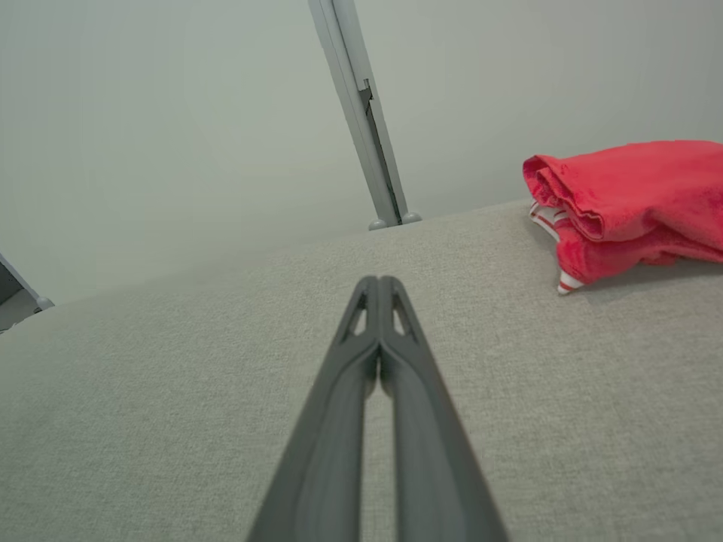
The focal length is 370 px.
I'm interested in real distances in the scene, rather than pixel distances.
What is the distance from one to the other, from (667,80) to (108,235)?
1183mm

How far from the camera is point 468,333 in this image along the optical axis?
262 millimetres

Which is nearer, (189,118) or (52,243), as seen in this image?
(189,118)

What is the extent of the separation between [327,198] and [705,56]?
68.4cm

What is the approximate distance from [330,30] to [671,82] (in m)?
0.564

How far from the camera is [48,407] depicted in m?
0.349

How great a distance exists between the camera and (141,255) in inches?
36.59

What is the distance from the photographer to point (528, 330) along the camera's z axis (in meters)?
0.248

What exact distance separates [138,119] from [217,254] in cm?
31.6

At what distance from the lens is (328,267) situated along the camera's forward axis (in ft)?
1.358

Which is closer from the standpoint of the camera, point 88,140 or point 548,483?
point 548,483

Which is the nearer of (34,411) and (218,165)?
(34,411)

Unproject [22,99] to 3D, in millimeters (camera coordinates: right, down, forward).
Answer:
(-686, -346, 748)

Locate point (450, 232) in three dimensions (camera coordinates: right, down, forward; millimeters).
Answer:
(100, -43, 405)

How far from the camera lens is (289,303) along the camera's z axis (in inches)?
14.54

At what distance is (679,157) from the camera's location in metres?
0.259

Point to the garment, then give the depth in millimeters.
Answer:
[694, 199], 224 millimeters

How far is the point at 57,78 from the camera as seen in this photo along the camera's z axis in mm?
713
